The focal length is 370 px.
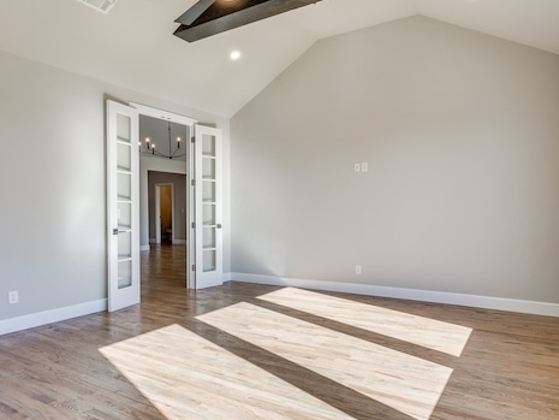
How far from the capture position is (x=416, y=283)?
16.1 feet

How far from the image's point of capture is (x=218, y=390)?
256 centimetres

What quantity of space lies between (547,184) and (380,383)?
10.4 feet

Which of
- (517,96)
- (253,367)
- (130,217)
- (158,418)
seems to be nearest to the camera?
(158,418)

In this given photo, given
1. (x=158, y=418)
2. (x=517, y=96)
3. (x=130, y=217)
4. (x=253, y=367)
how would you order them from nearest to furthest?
(x=158, y=418) < (x=253, y=367) < (x=517, y=96) < (x=130, y=217)

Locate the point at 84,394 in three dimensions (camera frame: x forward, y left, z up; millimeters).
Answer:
(2571, 1320, -1255)

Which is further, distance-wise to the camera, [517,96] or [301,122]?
[301,122]

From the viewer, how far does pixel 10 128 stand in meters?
3.93

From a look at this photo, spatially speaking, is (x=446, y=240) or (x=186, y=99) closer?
(x=446, y=240)

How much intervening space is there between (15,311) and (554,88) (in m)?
6.32

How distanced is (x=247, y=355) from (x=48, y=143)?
3182 millimetres

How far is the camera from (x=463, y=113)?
4.59m

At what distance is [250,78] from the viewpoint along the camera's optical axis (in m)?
5.93

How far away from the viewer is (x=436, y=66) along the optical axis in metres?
4.75

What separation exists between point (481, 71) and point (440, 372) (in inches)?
142

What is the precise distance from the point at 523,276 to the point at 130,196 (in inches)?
198

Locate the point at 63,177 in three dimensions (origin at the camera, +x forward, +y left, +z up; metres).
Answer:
(4.36, 2.45, 0.36)

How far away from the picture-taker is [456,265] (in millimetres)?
4635

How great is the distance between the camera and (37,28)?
3785mm

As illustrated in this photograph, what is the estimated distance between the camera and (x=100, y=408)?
2377 mm

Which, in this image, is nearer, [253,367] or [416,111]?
[253,367]

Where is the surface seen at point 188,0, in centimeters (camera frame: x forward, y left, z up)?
(418, 99, 229)

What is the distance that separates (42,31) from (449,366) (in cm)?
485
